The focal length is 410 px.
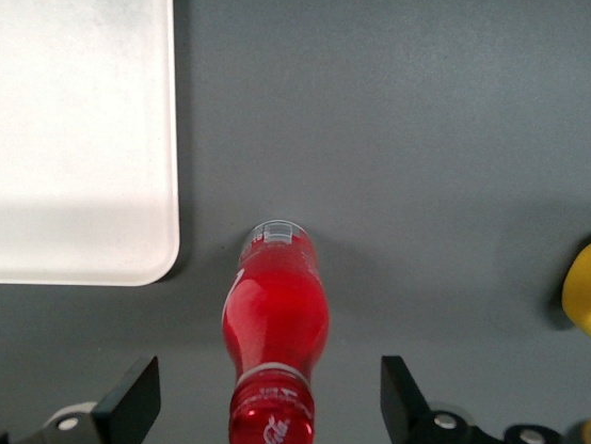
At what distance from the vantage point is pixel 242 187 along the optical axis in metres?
0.28

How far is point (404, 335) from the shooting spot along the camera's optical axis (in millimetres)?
321

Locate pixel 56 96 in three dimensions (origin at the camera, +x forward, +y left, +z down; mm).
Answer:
(262, 155, -81)

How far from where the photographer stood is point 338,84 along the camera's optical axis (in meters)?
0.27

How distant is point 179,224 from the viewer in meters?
0.29

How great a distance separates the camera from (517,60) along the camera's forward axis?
0.28 m

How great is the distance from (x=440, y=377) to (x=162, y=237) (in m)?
0.24

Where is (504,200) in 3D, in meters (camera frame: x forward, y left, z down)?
(0.300, -0.152, -0.016)

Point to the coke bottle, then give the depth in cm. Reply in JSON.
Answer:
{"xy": [273, 381], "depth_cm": 13.4}

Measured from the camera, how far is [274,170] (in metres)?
0.28

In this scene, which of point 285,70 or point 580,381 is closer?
point 285,70

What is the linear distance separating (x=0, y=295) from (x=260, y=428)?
0.871 ft

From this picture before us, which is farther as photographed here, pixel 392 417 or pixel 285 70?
pixel 285 70

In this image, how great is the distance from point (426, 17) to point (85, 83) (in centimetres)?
22.4

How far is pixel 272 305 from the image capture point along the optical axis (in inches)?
6.87

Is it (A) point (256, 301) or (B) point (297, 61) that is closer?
(A) point (256, 301)

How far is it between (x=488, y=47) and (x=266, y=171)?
6.68 inches

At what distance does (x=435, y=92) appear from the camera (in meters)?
0.28
